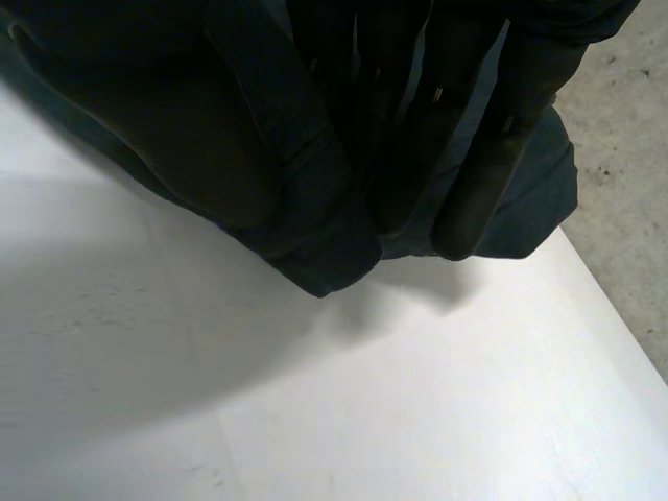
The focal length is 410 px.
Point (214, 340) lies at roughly 0.12 meters from the camera.
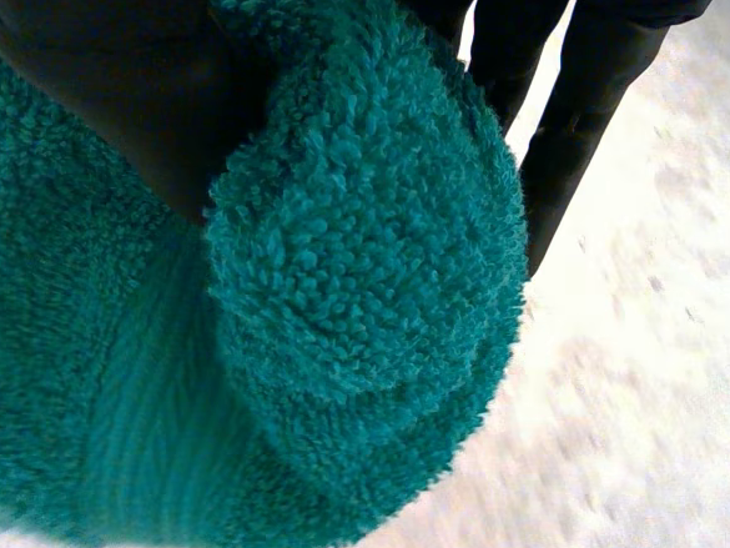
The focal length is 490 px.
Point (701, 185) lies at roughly 0.70 meters from the camera.
